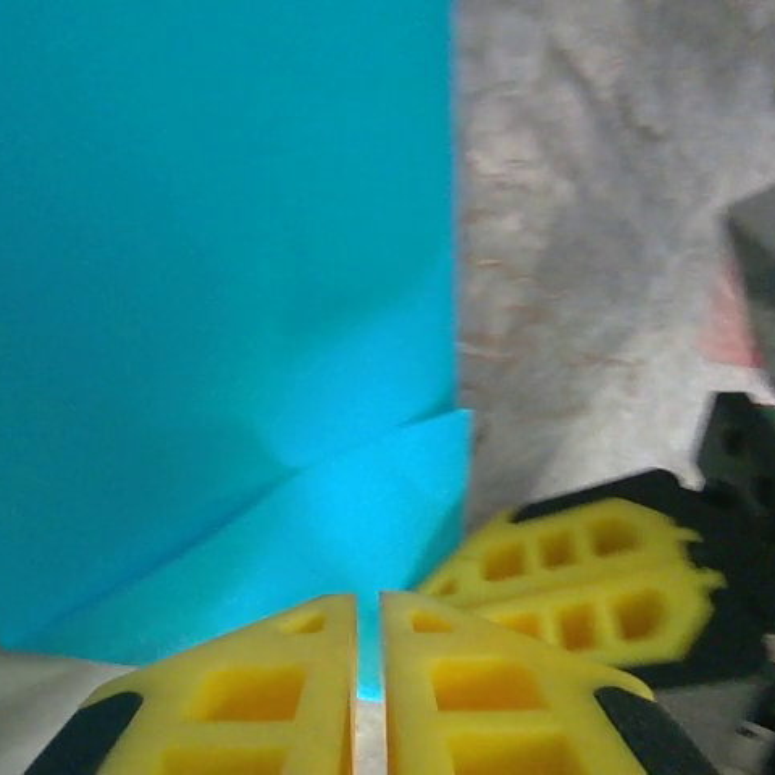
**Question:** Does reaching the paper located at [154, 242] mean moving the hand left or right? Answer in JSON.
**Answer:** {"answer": "left"}

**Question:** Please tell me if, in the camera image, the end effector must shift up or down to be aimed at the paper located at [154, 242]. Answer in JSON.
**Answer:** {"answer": "up"}

